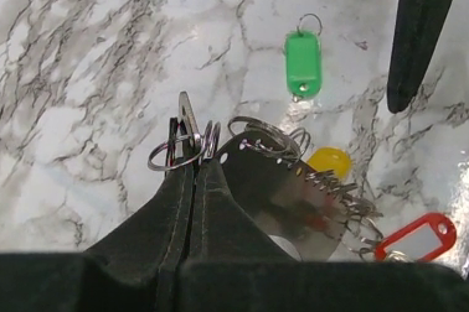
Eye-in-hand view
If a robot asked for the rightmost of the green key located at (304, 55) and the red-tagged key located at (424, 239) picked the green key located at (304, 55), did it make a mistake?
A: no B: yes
B
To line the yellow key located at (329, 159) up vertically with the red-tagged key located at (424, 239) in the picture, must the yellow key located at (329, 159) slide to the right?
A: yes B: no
A
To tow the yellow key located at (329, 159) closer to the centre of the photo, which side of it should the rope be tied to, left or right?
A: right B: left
B
